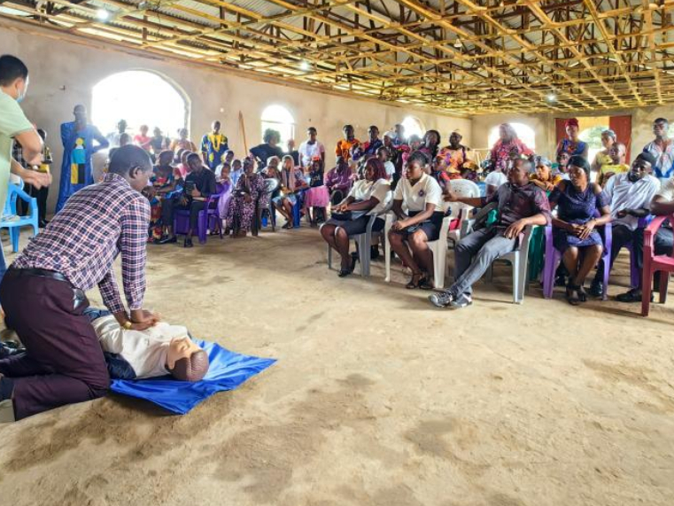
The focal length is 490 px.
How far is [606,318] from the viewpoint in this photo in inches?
144

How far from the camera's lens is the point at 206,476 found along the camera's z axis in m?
1.72

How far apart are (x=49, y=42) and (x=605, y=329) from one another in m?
9.95

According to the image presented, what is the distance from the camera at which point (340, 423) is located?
210 centimetres

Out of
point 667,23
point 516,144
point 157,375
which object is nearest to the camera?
point 157,375

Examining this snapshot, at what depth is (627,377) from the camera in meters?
2.60

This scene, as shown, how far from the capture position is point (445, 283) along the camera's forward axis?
4.82m

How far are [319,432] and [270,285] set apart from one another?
2.67 metres

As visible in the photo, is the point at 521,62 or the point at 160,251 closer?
the point at 160,251

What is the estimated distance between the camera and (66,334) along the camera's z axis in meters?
2.09

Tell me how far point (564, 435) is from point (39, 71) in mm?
10052

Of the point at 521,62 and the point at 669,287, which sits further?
the point at 521,62

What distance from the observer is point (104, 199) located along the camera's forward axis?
7.23 feet

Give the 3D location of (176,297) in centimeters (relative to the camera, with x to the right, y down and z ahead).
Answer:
(-137, 38, 417)

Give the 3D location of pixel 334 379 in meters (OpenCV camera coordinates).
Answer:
(-0.01, 0.66, 2.55)

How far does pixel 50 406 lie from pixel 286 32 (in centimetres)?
1080

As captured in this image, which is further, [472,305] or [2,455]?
[472,305]

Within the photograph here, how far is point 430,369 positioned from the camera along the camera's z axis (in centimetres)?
268

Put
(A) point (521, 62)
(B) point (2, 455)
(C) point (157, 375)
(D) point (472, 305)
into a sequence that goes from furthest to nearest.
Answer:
(A) point (521, 62) > (D) point (472, 305) > (C) point (157, 375) > (B) point (2, 455)

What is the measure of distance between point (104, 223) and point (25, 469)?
102cm

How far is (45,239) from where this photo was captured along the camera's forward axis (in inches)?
83.4

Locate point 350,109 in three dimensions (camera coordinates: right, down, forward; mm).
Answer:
(428, -4654, 16084)

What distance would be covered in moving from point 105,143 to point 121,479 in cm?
738
